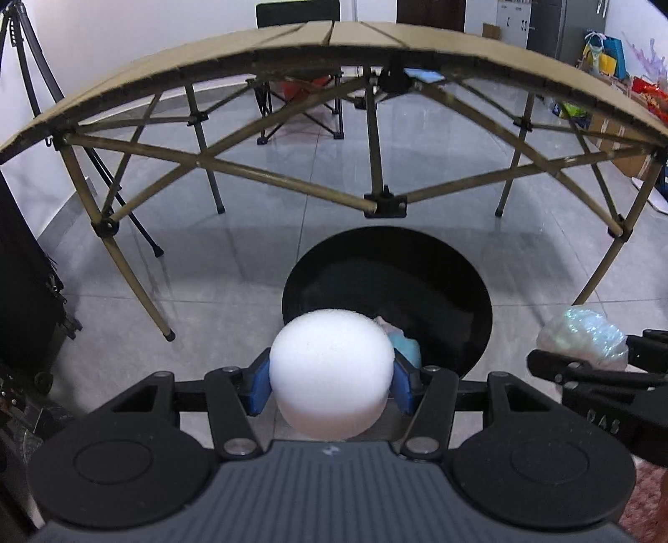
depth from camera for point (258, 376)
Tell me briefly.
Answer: The z-distance from the camera to point (258, 376) is 108 millimeters.
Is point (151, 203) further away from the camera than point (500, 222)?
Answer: yes
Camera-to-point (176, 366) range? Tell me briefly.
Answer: Along the camera's viewing axis, point (176, 366) is 553 millimeters out.
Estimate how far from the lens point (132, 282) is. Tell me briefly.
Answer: Point (132, 282) is at a depth of 454 millimeters.
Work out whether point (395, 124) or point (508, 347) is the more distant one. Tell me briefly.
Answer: Of the two, point (395, 124) and point (508, 347), the farther is point (395, 124).
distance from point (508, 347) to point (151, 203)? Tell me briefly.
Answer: The Euclidean distance from point (508, 347) to point (151, 203) measures 1142 millimeters.
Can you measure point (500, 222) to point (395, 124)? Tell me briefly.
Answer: The distance from point (500, 222) to point (395, 124) is 729 millimeters.
